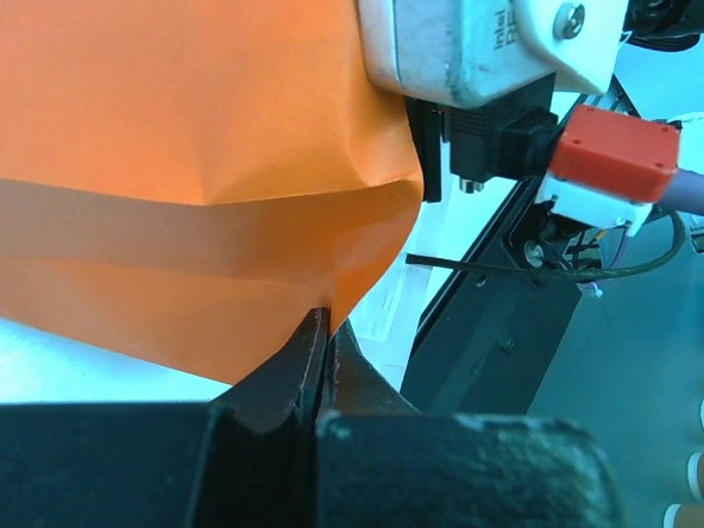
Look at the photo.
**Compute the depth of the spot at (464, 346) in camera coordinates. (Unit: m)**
0.424

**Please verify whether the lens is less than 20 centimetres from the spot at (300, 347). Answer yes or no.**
yes

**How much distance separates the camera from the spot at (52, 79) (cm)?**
11.3

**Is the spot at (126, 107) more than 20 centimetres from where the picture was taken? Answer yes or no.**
no

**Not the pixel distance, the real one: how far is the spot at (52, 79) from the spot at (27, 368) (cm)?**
19.8

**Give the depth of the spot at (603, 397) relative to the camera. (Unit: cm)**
51.5

